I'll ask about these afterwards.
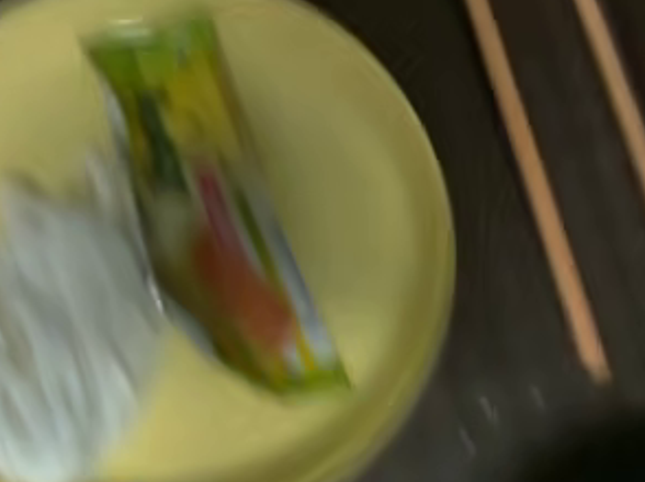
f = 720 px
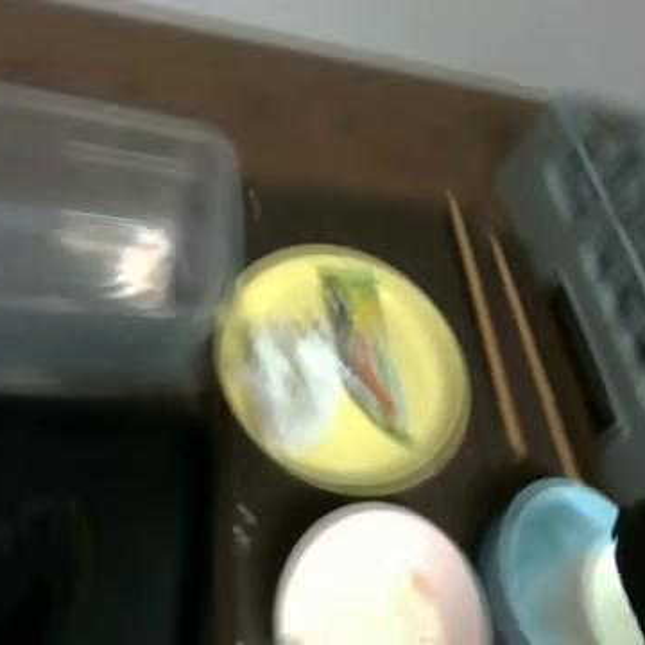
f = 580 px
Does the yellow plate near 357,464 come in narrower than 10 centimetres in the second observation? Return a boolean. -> false
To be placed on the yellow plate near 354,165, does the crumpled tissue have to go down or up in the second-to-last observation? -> up
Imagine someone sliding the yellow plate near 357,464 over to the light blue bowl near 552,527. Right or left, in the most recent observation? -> right
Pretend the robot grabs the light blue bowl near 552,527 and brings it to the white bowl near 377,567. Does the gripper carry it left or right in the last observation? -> left
